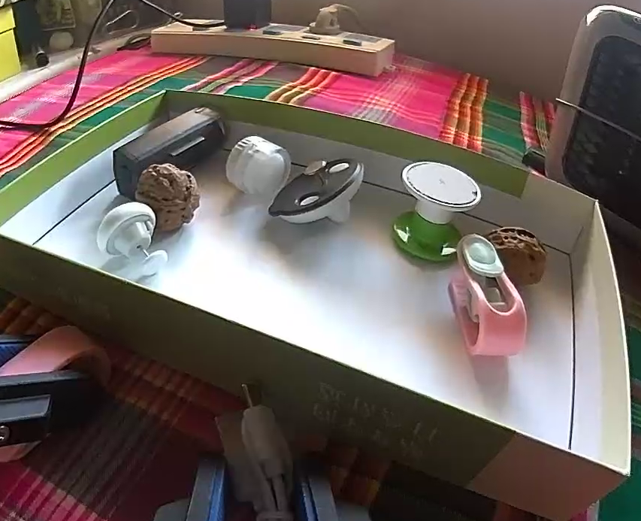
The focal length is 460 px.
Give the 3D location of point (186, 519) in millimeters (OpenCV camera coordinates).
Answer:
(-26, 51, 79)

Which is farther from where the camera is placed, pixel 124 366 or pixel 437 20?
pixel 437 20

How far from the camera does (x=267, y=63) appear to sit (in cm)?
42.1

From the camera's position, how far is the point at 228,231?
20.2 cm

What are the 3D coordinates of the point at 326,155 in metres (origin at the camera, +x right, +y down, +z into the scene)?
(0.004, -0.056, 0.240)

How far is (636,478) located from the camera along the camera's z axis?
0.415 ft

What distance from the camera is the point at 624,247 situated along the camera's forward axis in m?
0.240

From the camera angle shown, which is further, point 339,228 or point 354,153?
point 354,153

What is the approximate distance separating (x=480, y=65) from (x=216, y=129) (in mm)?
409

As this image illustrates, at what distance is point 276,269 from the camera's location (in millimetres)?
185

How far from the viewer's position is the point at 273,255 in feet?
0.626

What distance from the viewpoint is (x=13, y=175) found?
246 millimetres

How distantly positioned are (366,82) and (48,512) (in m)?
0.392

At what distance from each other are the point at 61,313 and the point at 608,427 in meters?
0.191

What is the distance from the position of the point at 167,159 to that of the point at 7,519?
0.568 ft

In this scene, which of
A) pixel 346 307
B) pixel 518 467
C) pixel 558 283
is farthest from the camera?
pixel 558 283

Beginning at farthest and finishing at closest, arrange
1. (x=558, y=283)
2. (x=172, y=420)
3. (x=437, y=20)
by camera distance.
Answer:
(x=437, y=20) → (x=558, y=283) → (x=172, y=420)

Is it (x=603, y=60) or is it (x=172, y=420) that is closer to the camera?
(x=172, y=420)

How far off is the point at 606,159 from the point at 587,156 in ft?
0.040

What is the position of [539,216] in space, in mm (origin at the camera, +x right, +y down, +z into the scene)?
(109, -26, 213)

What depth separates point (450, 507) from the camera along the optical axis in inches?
4.61

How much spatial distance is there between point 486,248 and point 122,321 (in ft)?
0.442

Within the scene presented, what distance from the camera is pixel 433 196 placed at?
0.180 m
